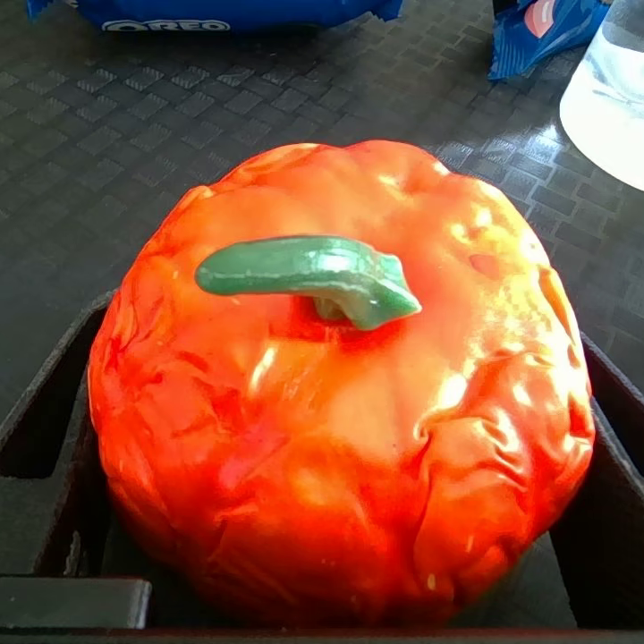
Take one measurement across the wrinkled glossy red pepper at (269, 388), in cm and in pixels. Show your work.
Actual size ≈ 6.7 cm
Endpoints: (90, 396), (587, 375)
Size in pixels = √((587 − 90)² + (396 − 375)²) = 497 px
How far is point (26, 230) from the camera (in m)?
0.146
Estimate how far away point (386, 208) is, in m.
0.084
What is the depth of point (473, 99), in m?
0.191
